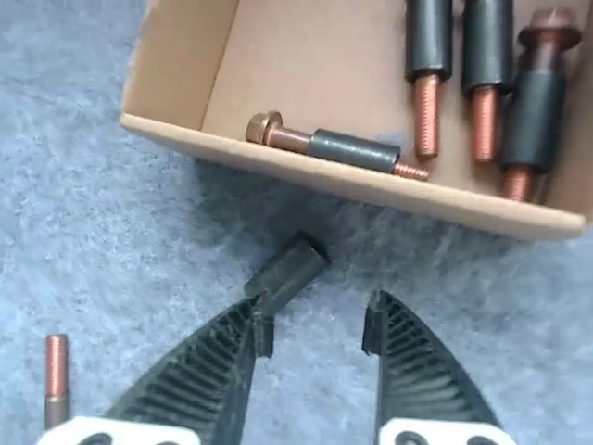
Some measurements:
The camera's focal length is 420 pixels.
Depth-wise, which is further back, the fuzzy grey carpet at [139, 232] or the short black tubular sleeve at [285, 268]? Answer in a sentence. It would be the fuzzy grey carpet.
Depth-wise, which is further back, the cardboard box at [176, 64] or point [390, 311]? Answer in a sentence. It would be the cardboard box at [176, 64].
Depth-wise, which is further back, point [528, 237] or point [351, 34]? Answer in a sentence. It would be point [351, 34].
Depth-wise, which is further back, point [470, 333] or point [161, 407]? Answer in a sentence. It would be point [470, 333].
Along the viewing direction, how far away is point [414, 61]? Use centimeters. Tell me briefly. Close to 15.9 cm.
Is point [536, 285] less than 30 cm away from where the picture was taken? Yes.
What's the distance between the cardboard box at [176, 64] and the short black tubular sleeve at [285, 268]? Use centimeters. Tell me briefly. Looks like 9.3 cm.
